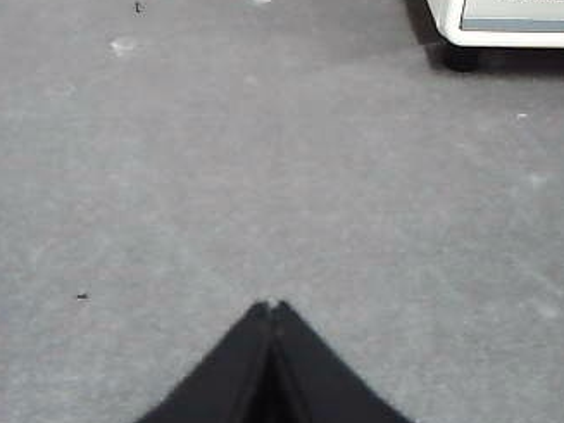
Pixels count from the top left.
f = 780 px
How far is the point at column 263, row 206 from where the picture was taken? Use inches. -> 12.7
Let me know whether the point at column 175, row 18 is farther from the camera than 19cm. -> Yes
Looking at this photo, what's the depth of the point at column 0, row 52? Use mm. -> 411
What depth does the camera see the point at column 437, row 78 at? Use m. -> 0.410
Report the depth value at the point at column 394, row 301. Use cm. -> 28.4
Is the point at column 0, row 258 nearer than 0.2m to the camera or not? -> No
